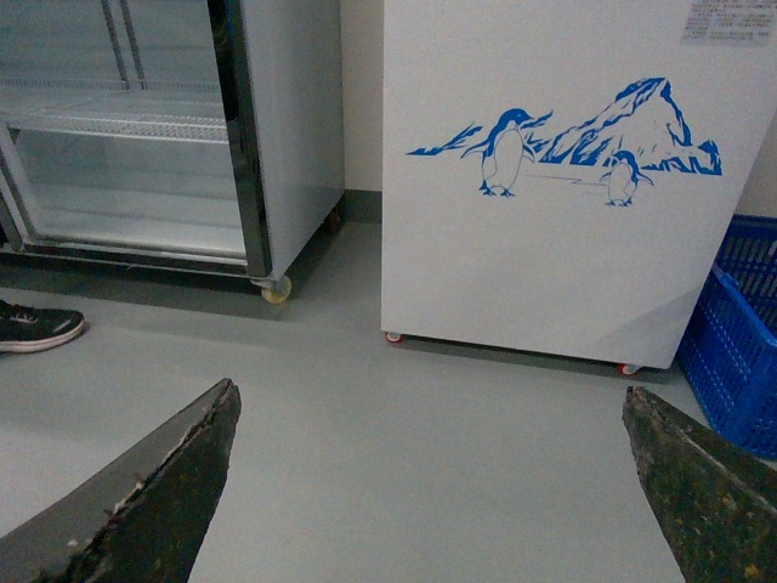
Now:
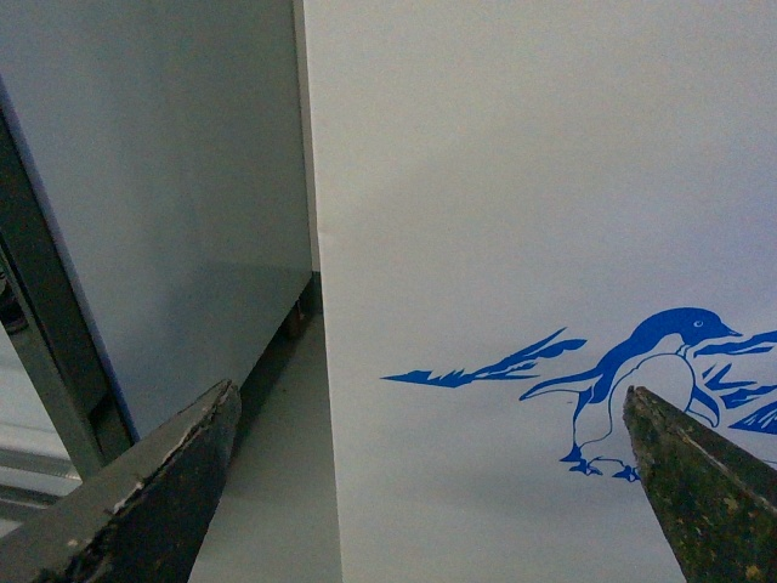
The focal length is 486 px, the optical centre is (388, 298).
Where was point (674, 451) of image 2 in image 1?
on the gripper
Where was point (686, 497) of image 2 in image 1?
on the gripper
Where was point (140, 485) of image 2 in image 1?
on the gripper
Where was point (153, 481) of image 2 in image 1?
on the gripper
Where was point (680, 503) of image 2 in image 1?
on the gripper
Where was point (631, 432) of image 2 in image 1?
on the gripper
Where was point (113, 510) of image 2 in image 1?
on the gripper
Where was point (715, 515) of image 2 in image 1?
on the gripper
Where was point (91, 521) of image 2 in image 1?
on the gripper
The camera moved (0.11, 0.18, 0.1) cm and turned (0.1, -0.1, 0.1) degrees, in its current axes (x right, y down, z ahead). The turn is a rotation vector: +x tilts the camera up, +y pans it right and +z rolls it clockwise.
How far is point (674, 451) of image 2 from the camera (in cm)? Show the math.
Match in image 1: it moves with the camera, so can't triangulate
Depth: about 8.4 cm
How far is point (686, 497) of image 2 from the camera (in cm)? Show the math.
Match in image 1: it moves with the camera, so can't triangulate
Depth: about 8.2 cm
